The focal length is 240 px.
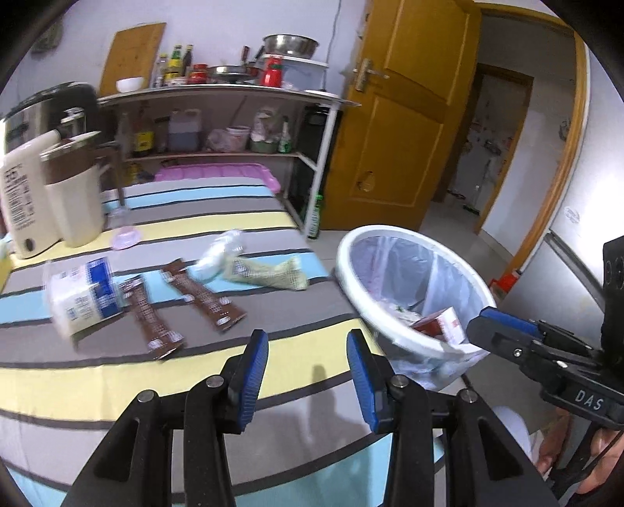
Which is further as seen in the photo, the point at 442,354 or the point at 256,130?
the point at 256,130

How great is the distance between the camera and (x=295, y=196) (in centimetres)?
133.6

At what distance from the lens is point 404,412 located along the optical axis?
6.1 cm

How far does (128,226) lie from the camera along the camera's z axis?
0.229m

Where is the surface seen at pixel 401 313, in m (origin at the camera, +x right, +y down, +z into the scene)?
(0.161, 0.071, 0.395)

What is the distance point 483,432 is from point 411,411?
0.027 m

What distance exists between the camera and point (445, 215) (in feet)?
7.447

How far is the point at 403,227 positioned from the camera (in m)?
1.566

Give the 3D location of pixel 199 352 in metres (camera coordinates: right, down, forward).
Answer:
(-0.081, 0.059, 0.157)

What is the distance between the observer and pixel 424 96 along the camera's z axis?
3.077ft

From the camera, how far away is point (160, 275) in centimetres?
20.4

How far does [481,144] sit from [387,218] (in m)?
2.533

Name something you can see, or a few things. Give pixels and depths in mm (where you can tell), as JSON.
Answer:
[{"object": "cream kettle", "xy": [74, 191]}, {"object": "clear plastic wrapper", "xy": [218, 254]}, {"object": "white-and-blue bottle", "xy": [84, 298]}, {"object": "green wrapper", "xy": [269, 270], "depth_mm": 223}, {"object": "striped tablecloth", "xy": [116, 382], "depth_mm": 116}]

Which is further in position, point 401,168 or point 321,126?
point 401,168

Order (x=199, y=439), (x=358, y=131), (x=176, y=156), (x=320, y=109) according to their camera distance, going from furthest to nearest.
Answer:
(x=320, y=109)
(x=358, y=131)
(x=176, y=156)
(x=199, y=439)

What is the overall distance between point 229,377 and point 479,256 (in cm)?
222.8

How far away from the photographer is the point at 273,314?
201 mm

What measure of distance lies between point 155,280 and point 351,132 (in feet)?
3.706
